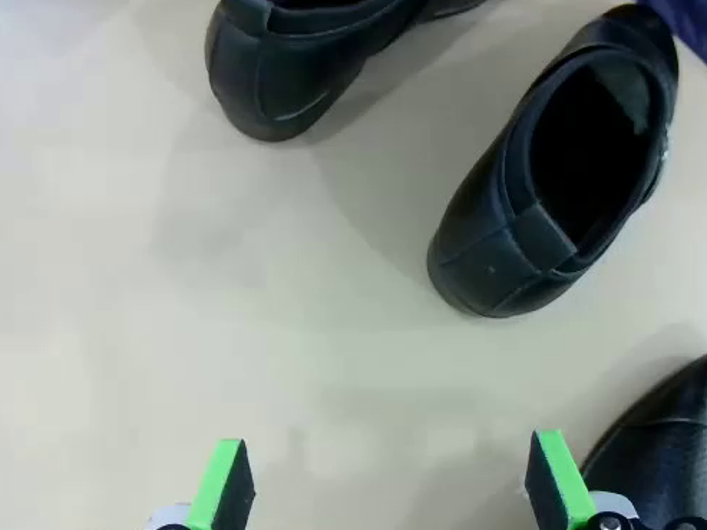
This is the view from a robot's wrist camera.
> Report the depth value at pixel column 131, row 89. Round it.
28 centimetres.
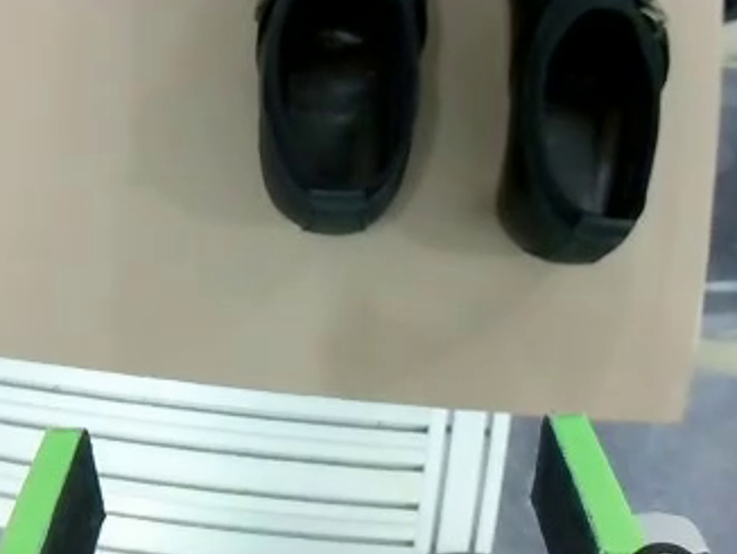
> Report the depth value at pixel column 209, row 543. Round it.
59 centimetres.
